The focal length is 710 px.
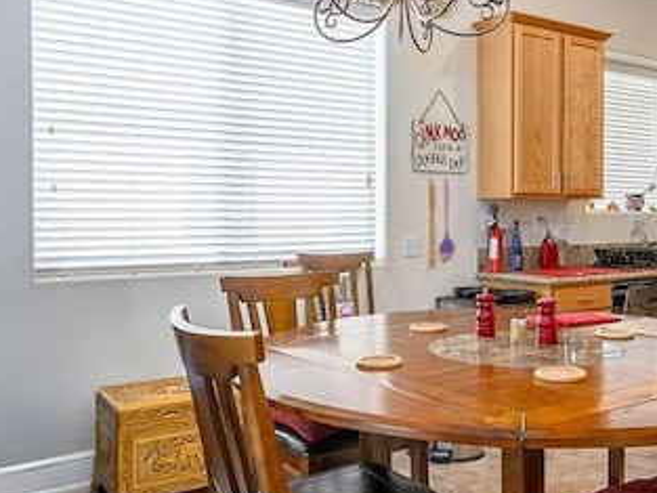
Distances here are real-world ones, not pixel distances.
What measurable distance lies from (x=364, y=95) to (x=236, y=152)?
0.79 meters

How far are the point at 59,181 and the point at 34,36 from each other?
2.03 feet

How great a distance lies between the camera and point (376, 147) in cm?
400

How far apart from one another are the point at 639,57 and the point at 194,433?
3.98m

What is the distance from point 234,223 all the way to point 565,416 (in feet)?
8.43

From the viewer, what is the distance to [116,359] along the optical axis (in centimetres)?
344

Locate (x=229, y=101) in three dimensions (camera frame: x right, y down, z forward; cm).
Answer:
(-47, -72, 364)

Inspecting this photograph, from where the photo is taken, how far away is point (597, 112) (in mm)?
4258

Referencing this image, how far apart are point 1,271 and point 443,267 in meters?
2.21

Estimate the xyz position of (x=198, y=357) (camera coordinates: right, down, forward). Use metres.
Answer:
(-0.24, 0.21, 1.48)

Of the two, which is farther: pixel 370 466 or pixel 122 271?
pixel 122 271

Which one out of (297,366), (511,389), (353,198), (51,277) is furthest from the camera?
(353,198)

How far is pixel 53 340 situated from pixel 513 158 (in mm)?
2484

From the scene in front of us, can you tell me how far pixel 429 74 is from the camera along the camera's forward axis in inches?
160

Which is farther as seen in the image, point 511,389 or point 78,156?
point 78,156

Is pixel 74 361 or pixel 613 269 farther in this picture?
pixel 613 269

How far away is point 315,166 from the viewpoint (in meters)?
3.86

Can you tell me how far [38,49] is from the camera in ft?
10.7

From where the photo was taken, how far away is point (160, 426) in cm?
301

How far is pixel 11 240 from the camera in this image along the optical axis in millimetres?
3231

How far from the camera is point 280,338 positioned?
2301 mm

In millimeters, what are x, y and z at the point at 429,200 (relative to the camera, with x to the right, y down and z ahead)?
(592, -270, 4113)

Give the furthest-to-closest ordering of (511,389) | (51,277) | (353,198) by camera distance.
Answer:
(353,198), (51,277), (511,389)
